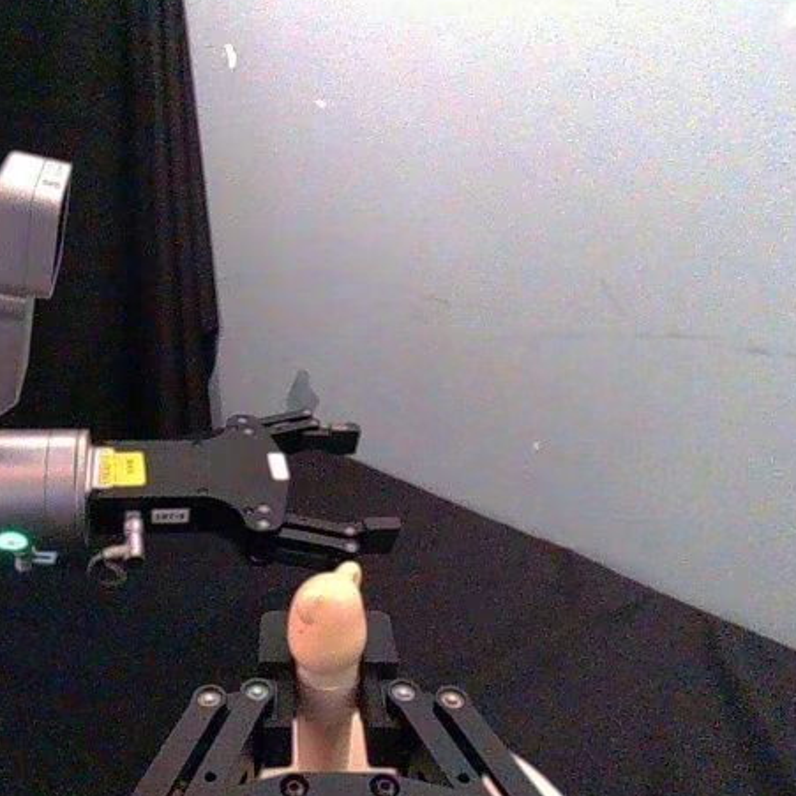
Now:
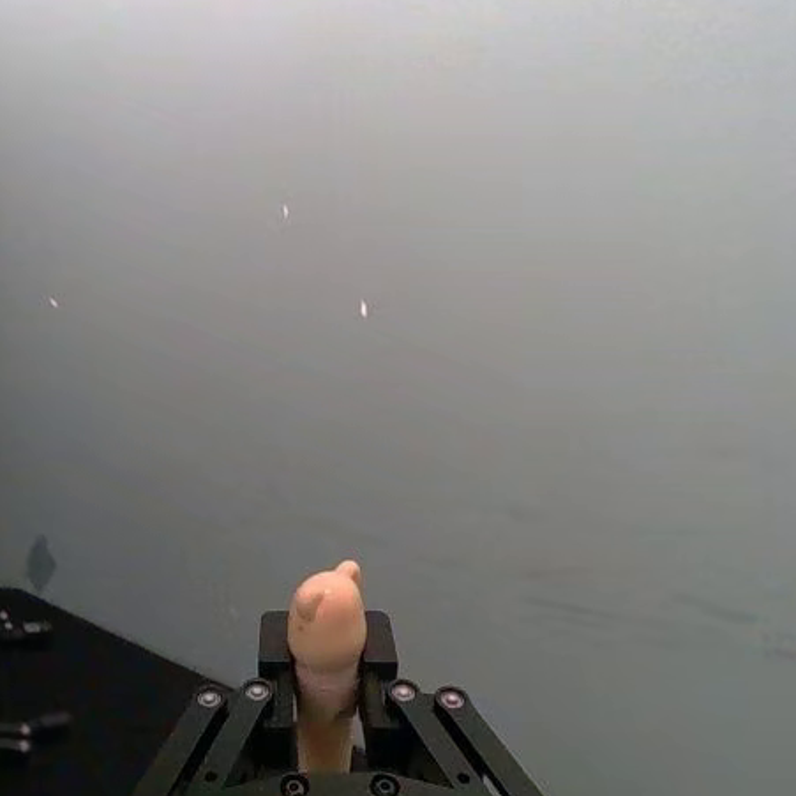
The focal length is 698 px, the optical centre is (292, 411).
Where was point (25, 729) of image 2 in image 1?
[349, 530]
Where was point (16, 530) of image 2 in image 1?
[275, 366]
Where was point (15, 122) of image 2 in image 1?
out of view
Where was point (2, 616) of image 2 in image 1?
[305, 413]
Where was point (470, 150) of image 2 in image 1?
out of view
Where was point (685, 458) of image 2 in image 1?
out of view
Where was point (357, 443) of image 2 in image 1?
[754, 219]
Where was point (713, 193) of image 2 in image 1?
out of view
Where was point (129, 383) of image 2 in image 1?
[413, 185]
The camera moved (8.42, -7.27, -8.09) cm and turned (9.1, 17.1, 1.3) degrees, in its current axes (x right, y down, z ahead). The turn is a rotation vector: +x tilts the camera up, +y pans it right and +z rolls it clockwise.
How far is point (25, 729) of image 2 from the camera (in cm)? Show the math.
Match in image 1: (349, 530)
Lens distortion: small
With the camera's turn undone = (349, 530) rotated by (-9.1, -17.1, -1.3) degrees = (140, 654)
Shift in x = 140 - 25 = 115 px
Pixels from centre = 140 - 292 = -152 px
Depth = (focal length * move right - pixels from centre * move ahead) / shift = (698 * 8.42 - (-152) * (-8.09)) / 115 = (5877.16 - 1229.68) / 115 = 4647.48 / 115 = 40.4 cm
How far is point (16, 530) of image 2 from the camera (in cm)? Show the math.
Match in image 1: (275, 366)
Lens distortion: small
With the camera's turn undone = (275, 366) rotated by (-9.1, -17.1, -1.3) degrees = (58, 481)
Shift in y = 481 - 530 = -49 px
Pixels from centre = 481 - 411 = 70 px
Depth = (focal length * move down - pixels from centre * move ahead) / shift = (698 * (-7.27) - 70 * (-8.09)) / (-49) = (-5074.46 - (-566.3)) / (-49) = -4508.16 / (-49) = 92.0 cm
